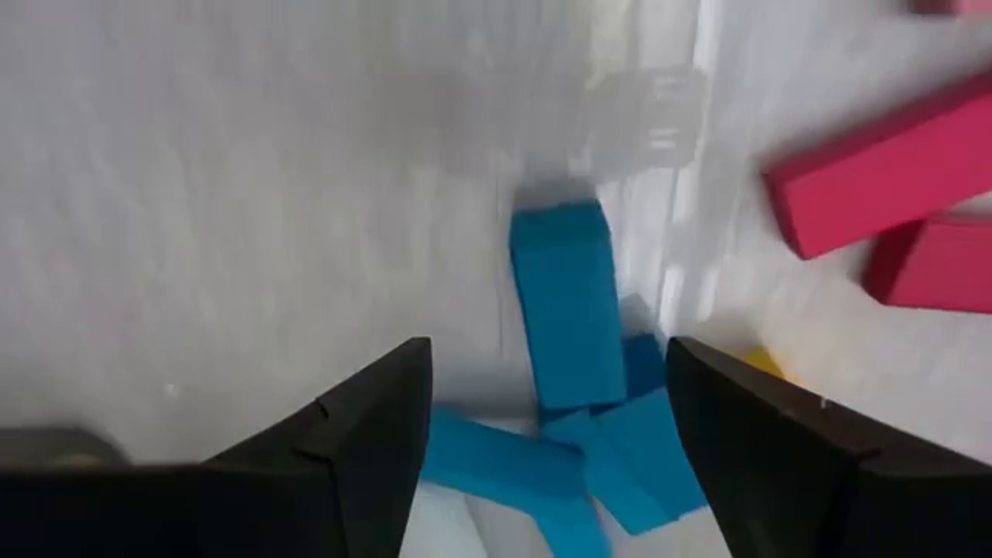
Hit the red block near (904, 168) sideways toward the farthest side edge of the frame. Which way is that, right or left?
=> left
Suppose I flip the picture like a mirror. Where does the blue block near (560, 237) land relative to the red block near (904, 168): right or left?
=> right
